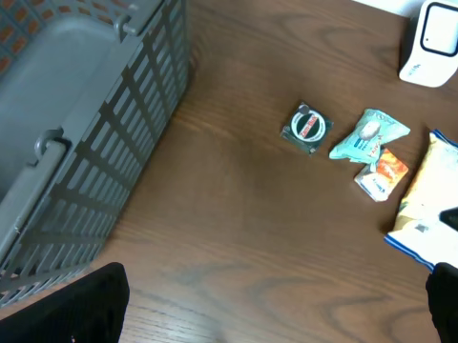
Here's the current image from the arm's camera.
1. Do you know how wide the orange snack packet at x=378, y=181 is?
~5.1 centimetres
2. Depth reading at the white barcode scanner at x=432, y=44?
~51.8 centimetres
